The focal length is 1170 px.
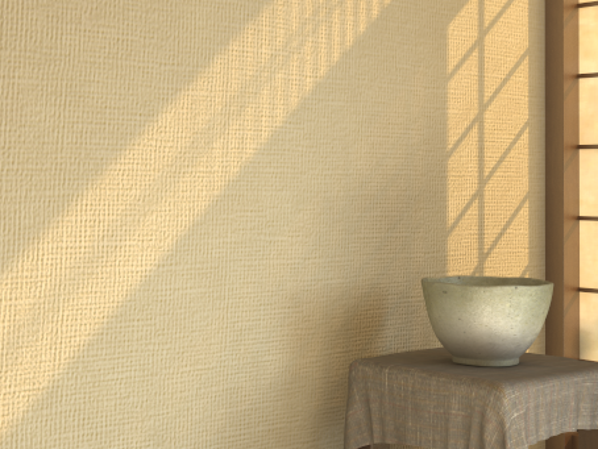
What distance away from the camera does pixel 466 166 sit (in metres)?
3.88

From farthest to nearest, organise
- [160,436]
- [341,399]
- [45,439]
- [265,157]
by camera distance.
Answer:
[341,399] > [265,157] > [160,436] > [45,439]

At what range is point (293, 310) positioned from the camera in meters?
3.35

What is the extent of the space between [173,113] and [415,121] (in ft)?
3.15

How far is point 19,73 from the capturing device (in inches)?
107

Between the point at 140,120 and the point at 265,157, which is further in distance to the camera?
the point at 265,157

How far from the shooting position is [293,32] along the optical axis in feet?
10.9

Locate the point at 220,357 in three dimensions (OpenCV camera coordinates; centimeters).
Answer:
(-21, 36, 317)

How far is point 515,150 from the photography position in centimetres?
406

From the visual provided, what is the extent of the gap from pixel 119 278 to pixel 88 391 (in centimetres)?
29

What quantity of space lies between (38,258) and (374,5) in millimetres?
1380

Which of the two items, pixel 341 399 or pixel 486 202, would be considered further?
pixel 486 202

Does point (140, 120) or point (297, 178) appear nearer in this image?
point (140, 120)

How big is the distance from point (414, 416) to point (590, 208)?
1.36 metres

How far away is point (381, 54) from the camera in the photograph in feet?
11.7

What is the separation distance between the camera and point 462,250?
3873 mm

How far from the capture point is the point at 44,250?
278cm

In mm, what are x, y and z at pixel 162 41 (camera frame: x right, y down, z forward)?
(-355, -476, 3003)

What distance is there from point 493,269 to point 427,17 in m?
0.88

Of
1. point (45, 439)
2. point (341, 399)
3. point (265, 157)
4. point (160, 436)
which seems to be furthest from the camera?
point (341, 399)

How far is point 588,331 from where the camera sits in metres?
4.18

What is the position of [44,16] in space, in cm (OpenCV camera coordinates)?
(-61, -50, 276)

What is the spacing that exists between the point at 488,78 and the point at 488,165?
291 millimetres
